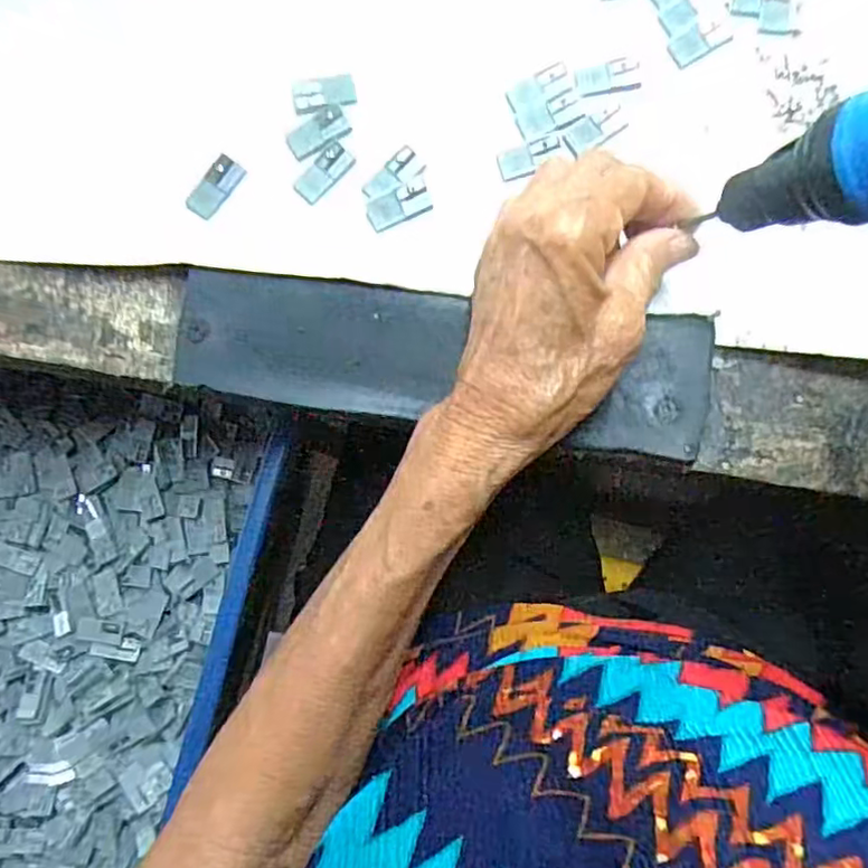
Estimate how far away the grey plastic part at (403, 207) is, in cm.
28.6
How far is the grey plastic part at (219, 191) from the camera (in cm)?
28.9
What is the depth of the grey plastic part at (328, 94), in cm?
29.6
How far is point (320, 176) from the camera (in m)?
0.287
